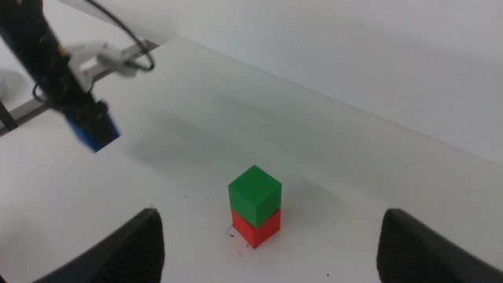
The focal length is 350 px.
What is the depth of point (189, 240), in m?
0.51
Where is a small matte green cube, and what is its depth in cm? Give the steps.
Position in the image: (255, 188)
Endpoints: (238, 176), (272, 213)
Span in the image = sqrt((272 - 238)^2 + (213 - 176)^2) = 50 px
Real span ≈ 6.6 cm
Distance from the camera = focal length * real span / span in the image = 350 * 6.6 / 50 = 46.2 cm
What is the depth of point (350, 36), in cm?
63.5
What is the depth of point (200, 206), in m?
0.56
